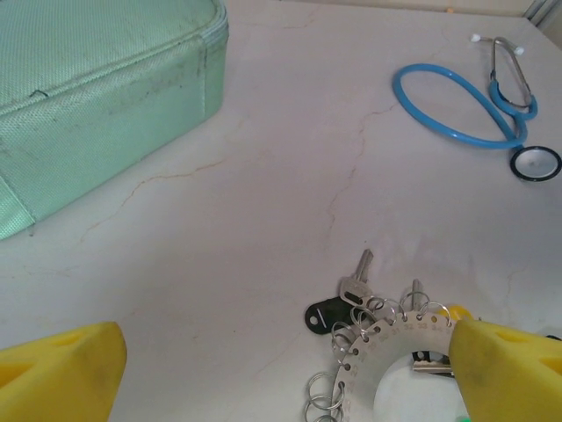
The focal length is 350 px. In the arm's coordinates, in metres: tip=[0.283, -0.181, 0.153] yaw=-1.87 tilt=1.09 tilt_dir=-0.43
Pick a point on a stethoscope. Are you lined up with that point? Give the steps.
Stethoscope: pixel (531, 163)
Going straight down, the gripper lands at: (232, 402)
Error right in the image ≈ 0.312 m
Error up in the image ≈ 0.237 m
Image right, in the arm's axes = (cos(yaw), sin(yaw)) = (cos(-1.87), sin(-1.87)) = (-0.295, -0.956)
Image up, in the arm's axes = (-sin(yaw), cos(yaw)) = (0.956, -0.295)
Move = error right * image right + error up * image up = 0.312 * (-0.295, -0.956) + 0.237 * (0.956, -0.295) = (0.135, -0.368) m
Target = tip + move = (0.283, -0.181) + (0.135, -0.368) = (0.418, -0.549) m
Distance to move = sqrt(0.135^2 + (-0.368)^2) = 0.392 m
Lined up (within 0.02 m)? 0.392 >= 0.02, so no
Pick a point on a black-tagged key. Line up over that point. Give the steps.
Black-tagged key: pixel (322, 314)
Going straight down, the gripper lands at: (232, 402)
Error right in the image ≈ 0.059 m
Error up in the image ≈ 0.056 m
Image right, in the arm's axes = (cos(yaw), sin(yaw)) = (cos(-1.87), sin(-1.87)) = (-0.295, -0.956)
Image up, in the arm's axes = (-sin(yaw), cos(yaw)) = (0.956, -0.295)
Move = error right * image right + error up * image up = 0.059 * (-0.295, -0.956) + 0.056 * (0.956, -0.295) = (0.036, -0.073) m
Target = tip + move = (0.283, -0.181) + (0.036, -0.073) = (0.319, -0.254) m
Distance to move = sqrt(0.036^2 + (-0.073)^2) = 0.081 m
Lined up to begin with (within 0.02 m)? 0.081 >= 0.02, so no
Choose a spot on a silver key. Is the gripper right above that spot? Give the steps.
Silver key: pixel (354, 289)
Going straight down, the gripper lands at: (232, 402)
Error right in the image ≈ 0.086 m
Error up in the image ≈ 0.077 m
Image right, in the arm's axes = (cos(yaw), sin(yaw)) = (cos(-1.87), sin(-1.87)) = (-0.295, -0.956)
Image up, in the arm's axes = (-sin(yaw), cos(yaw)) = (0.956, -0.295)
Move = error right * image right + error up * image up = 0.086 * (-0.295, -0.956) + 0.077 * (0.956, -0.295) = (0.048, -0.105) m
Target = tip + move = (0.283, -0.181) + (0.048, -0.105) = (0.331, -0.286) m
Distance to move = sqrt(0.048^2 + (-0.105)^2) = 0.115 m
Lined up (within 0.02 m)? 0.115 >= 0.02, so no
